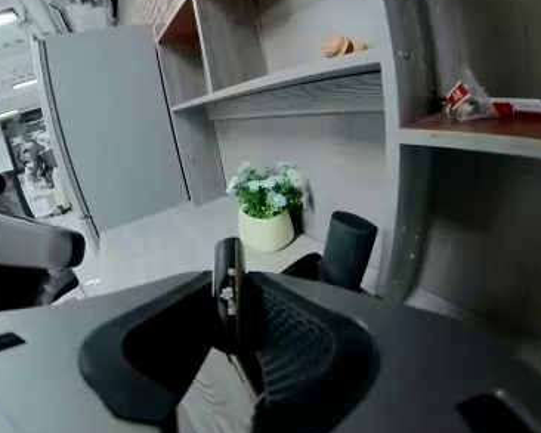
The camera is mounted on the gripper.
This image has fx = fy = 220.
Camera-to-slim black remote control at (228, 297) range in millimeters? A rough figure will do.
Answer:
99
Nearer to camera: the spot at pixel (116, 49), or the spot at pixel (345, 274)?
Answer:
spot at pixel (345, 274)
Give me the depth of the spot at pixel (306, 316). In millimeters, please. A rough figure will do.
Answer:
82
Not the pixel distance, the real one: how far is the spot at pixel (345, 274) from the slim black remote control at (228, 297) in millimeters? A rough figure will do.
Answer:
160
Estimate depth: the spot at pixel (229, 147). In millimeters, please. A rough figure will do.
Answer:
649
How far does the spot at pixel (303, 118) lie from the point of view of this shot in millimeters? A rough figure will do.
Answer:
389
What's the camera depth reading for the spot at pixel (124, 124) in millimeters? A rough figure will do.
Answer:
793
How far off is the spot at pixel (175, 43) from whoever took this picture in millimeters? A rough figure will do.
Answer:
492
